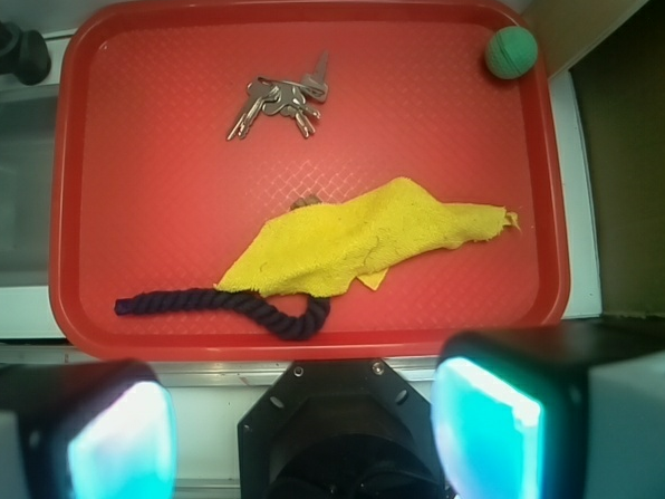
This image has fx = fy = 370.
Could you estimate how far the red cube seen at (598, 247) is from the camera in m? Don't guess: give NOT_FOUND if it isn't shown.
NOT_FOUND

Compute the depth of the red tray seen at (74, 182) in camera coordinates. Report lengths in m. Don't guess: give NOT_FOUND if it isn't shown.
About 0.27m from the camera.

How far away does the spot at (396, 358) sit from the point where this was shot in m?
Depth: 0.29m.

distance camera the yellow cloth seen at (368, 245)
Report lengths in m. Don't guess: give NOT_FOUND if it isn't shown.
Roughly 0.28m.

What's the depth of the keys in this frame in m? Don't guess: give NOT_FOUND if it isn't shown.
Approximately 0.30m.

